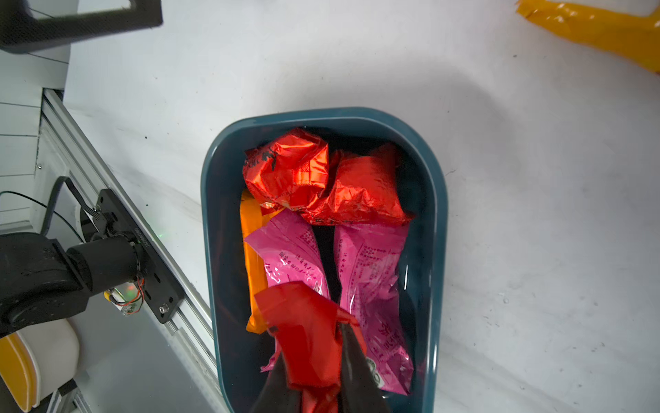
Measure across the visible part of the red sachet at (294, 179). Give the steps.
Real size: about 4.4 cm
Edge pixels: (275, 140), (307, 206)
Apparent size = sqrt((307 - 275)^2 + (206 - 140)^2) = 73 px
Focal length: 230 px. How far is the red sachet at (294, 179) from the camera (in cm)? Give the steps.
Distance = focal length * real size / apparent size = 230 * 4.4 / 73 = 13.9 cm
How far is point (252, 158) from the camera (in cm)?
15.6
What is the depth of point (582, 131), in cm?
12.9
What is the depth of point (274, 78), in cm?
20.4
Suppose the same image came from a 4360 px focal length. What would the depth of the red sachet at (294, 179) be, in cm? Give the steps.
Distance = focal length * real size / apparent size = 4360 * 4.4 / 73 = 262.8 cm
